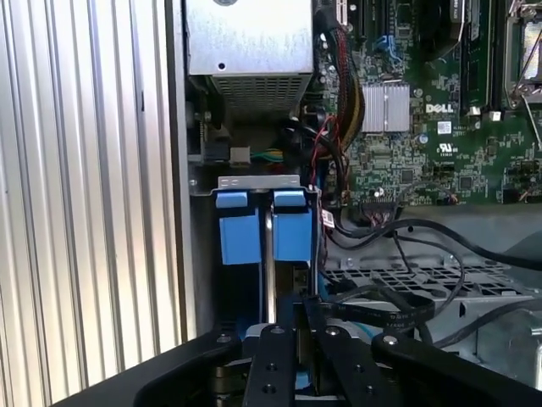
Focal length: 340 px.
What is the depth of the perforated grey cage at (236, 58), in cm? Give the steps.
Actual size: about 6.2 cm
Opposite edges: (188, 58), (312, 58)
Apparent size = 312 - 188 = 124 px
Depth = focal length * actual size / apparent size = 340 * 6.2 / 124 = 17.0 cm
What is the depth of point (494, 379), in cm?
7.7
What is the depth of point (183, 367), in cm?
8.6
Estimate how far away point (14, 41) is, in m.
0.315
